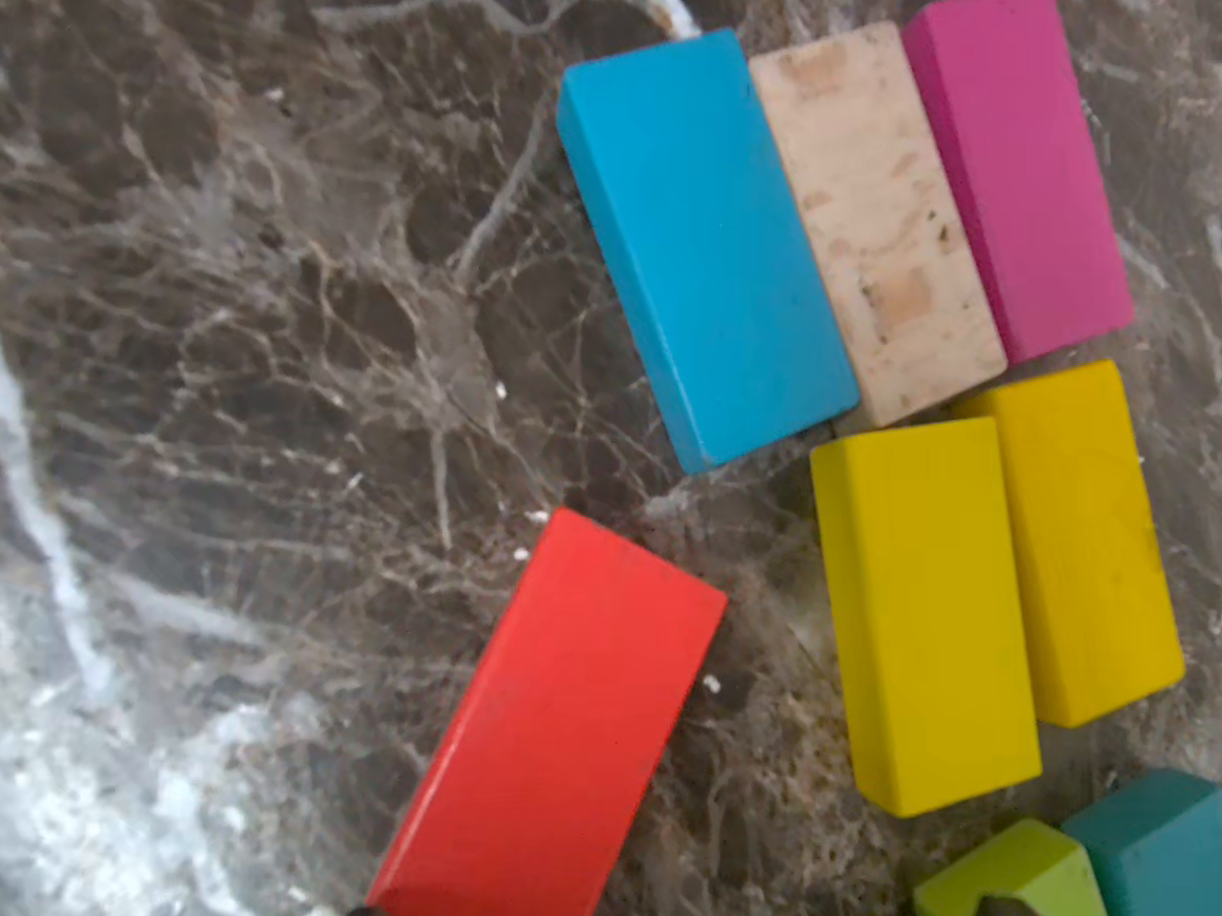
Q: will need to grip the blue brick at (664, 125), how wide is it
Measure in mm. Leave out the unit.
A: 32
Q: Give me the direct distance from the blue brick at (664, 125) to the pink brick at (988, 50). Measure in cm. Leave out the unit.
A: 6.3
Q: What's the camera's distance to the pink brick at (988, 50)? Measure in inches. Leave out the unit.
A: 5.0
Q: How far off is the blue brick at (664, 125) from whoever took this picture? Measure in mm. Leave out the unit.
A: 110
